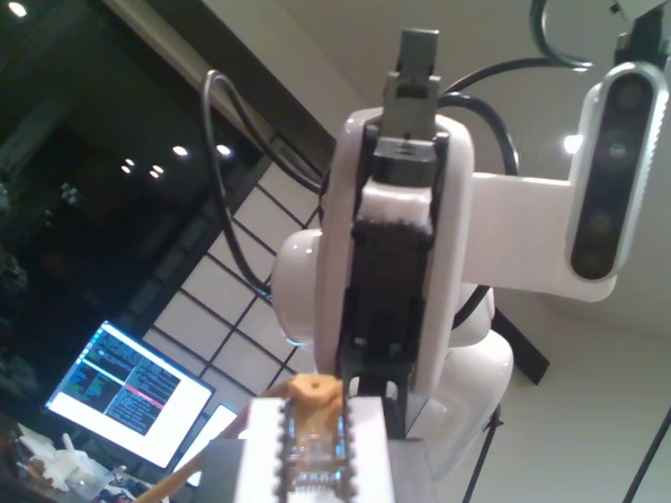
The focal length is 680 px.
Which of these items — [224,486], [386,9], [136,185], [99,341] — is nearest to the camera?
[224,486]

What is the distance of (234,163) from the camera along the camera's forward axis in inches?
109.00

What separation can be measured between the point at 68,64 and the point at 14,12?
0.786 feet

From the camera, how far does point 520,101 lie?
7.314 ft

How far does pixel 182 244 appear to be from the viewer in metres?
2.613

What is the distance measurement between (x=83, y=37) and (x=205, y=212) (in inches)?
30.11

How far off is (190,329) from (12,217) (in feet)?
2.327

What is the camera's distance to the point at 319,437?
124mm

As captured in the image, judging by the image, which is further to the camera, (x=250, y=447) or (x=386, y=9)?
(x=386, y=9)

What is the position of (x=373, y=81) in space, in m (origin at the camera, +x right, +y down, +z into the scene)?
(0.140, -0.632, 2.567)

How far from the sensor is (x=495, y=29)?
2.044 m

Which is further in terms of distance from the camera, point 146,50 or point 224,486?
point 146,50

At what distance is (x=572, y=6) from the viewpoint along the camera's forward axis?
1.778 m

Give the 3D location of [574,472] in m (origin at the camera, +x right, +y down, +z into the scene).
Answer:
(0.945, 0.872, 2.734)

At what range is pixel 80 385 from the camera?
1950mm

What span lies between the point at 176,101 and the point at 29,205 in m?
0.676

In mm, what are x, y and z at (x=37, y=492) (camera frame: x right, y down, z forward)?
(-651, 527, 1505)

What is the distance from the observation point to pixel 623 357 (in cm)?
291.7

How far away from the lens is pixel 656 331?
2.875m

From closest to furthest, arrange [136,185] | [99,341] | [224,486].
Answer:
[224,486], [99,341], [136,185]

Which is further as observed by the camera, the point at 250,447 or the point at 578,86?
the point at 578,86

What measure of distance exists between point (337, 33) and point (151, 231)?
39.01 inches

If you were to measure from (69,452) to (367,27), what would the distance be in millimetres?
1614
